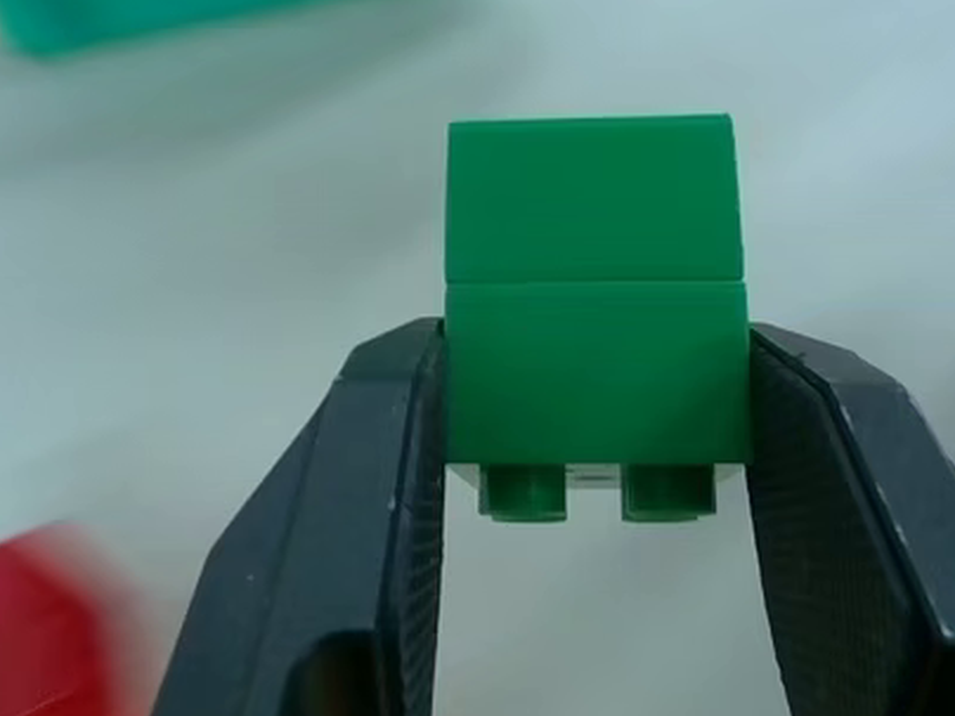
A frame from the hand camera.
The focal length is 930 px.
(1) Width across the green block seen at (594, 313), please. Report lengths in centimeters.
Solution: Roughly 3.0 centimeters.
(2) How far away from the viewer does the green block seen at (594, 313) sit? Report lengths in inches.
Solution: Roughly 3.7 inches.
